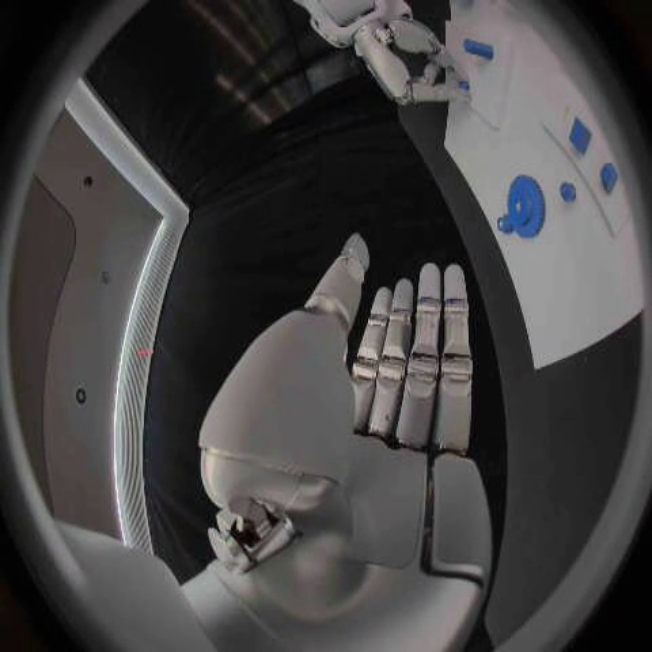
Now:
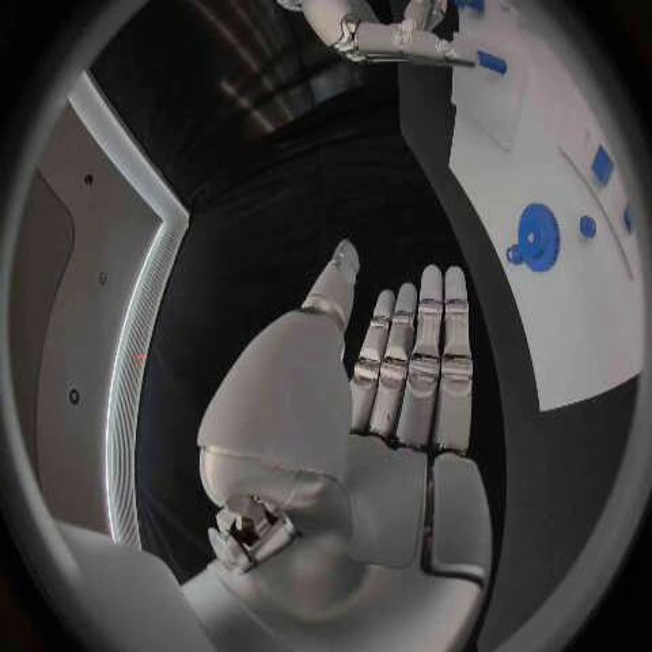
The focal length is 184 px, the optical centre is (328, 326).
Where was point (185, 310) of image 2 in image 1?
[188, 304]
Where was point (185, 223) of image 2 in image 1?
[185, 218]
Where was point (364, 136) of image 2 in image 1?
[362, 124]
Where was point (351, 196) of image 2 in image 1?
[350, 184]
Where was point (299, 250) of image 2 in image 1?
[300, 239]
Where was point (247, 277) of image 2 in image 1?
[250, 268]
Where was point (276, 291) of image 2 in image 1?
[279, 280]
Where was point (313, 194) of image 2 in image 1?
[312, 184]
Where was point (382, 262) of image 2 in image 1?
[383, 248]
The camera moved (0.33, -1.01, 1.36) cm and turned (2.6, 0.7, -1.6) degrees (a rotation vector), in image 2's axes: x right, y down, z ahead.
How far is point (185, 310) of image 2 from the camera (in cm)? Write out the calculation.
Same point in image 1: (188, 304)
Lens distortion: too large to triangulate
Depth by eye ≈ 101.6 cm
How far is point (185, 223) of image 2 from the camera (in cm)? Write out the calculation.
Same point in image 1: (185, 218)
Lens distortion: too large to triangulate
Depth by eye ≈ 135.0 cm
